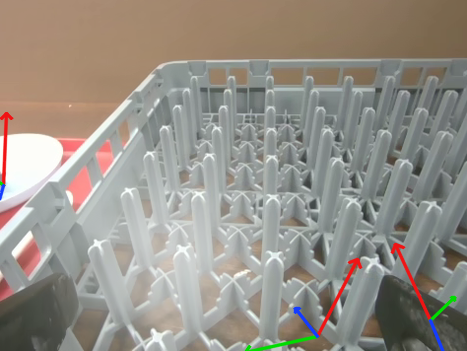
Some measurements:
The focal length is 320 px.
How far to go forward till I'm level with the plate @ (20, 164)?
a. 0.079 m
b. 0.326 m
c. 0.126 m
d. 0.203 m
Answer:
b.
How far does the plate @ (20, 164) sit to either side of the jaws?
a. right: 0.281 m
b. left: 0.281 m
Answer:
b.
